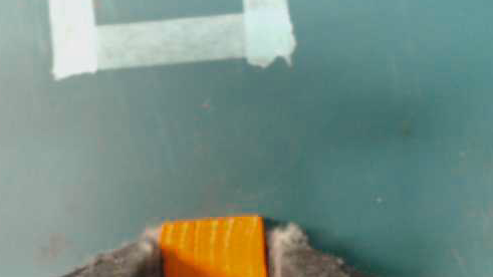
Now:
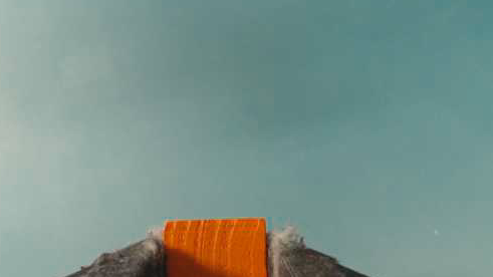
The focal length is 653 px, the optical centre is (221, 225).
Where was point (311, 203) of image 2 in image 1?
out of view
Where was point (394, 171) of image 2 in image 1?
out of view
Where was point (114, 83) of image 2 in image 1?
out of view
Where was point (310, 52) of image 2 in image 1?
out of view
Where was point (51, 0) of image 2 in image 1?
out of view
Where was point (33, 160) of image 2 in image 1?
out of view
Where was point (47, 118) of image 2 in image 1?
out of view
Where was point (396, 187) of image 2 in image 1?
out of view
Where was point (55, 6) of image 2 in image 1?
out of view
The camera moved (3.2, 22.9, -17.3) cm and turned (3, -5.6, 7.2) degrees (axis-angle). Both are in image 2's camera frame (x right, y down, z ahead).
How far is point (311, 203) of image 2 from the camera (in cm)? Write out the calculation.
In image 1: out of view, so can't triangulate
Depth by eye ≈ 32.3 cm
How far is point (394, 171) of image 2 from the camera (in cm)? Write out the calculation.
In image 1: out of view, so can't triangulate
Depth by eye ≈ 31.9 cm
